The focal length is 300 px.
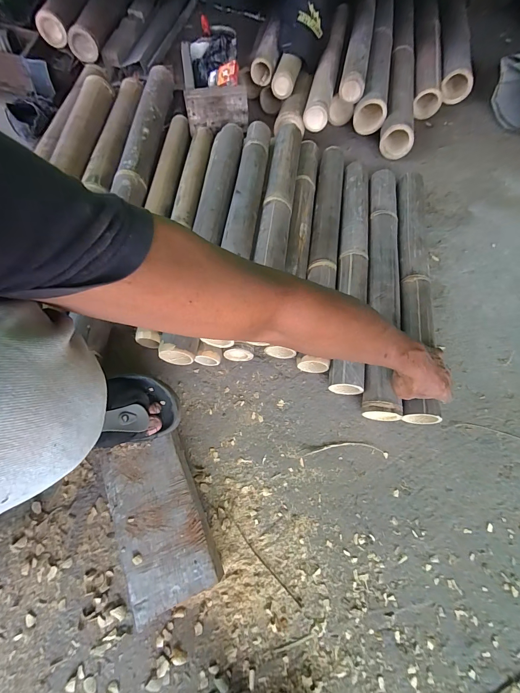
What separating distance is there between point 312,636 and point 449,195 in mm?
1042

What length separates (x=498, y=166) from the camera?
0.863 metres

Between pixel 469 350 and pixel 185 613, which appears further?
pixel 469 350

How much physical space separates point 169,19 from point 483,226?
1.601 meters

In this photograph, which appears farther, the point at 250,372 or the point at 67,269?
the point at 250,372

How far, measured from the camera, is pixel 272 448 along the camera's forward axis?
54.6cm

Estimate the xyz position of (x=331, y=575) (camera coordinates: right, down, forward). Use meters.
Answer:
(0.112, 0.359, 0.473)

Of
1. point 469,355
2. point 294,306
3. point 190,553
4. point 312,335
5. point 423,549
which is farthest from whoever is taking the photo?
point 469,355

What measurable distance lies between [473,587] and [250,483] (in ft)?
1.233

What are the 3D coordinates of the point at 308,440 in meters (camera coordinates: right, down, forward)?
(0.088, 0.171, 0.551)

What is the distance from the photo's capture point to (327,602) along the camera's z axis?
46.0cm

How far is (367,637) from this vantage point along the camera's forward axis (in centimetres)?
44.4

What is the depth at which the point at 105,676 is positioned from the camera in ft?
1.409

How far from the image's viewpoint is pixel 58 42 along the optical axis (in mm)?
983

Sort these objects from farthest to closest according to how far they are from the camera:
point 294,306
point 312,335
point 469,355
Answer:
point 469,355 → point 312,335 → point 294,306

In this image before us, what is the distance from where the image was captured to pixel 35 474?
0.134 meters

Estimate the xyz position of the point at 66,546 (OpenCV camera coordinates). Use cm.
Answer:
(-31.7, 32.7, 49.3)

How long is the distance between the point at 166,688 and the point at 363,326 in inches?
22.36

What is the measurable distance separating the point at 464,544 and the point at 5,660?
2.344ft

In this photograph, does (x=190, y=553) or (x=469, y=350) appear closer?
(x=190, y=553)

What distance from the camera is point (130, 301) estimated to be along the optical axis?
0.169m

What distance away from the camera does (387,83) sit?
34.98 inches

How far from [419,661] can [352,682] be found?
10.2cm
